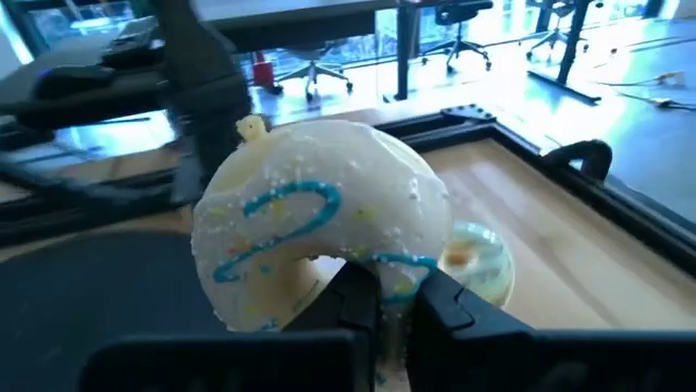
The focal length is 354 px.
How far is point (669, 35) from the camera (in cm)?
375.2
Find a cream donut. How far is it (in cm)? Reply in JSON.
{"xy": [321, 233], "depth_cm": 8.3}
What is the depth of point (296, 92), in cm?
330.5
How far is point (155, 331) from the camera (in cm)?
28.6
